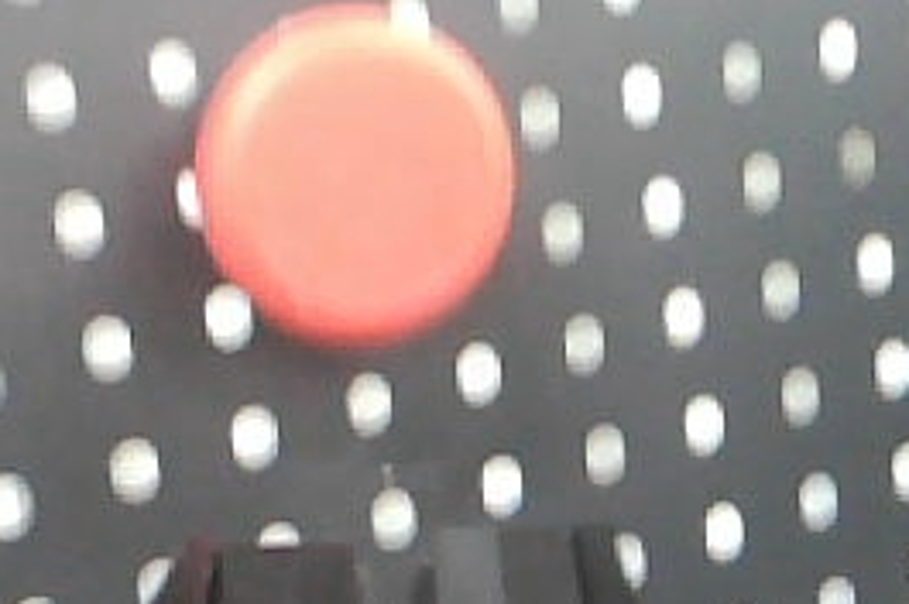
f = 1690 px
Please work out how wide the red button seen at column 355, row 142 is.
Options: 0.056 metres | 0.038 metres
0.038 metres

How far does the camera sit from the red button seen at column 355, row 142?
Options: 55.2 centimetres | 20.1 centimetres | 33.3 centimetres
20.1 centimetres

